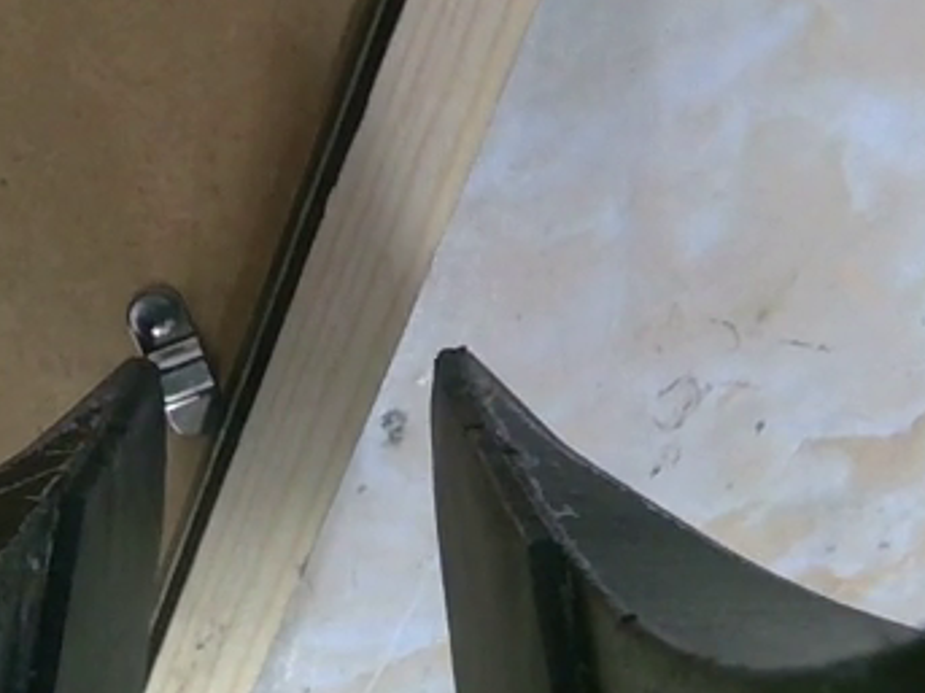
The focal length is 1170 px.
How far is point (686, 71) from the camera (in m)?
0.162
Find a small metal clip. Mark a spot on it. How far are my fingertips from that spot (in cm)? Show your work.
Where the fingertips would meet: pixel (298, 376), depth ≈ 14.9 cm
Small metal clip: pixel (165, 335), depth ≈ 15.1 cm
Forward = object depth − fingertip depth = 15.1 − 14.9 = 0.2 cm
Right of the fingertips ≈ -1.7 cm
Down from the fingertips ≈ -0.5 cm
Straight-line distance = √(forward² + right² + down²) = √(0.2² + (-1.7)² + (-0.5)²) = 1.8 cm
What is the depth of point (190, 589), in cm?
15.7
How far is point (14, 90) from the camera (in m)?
0.137
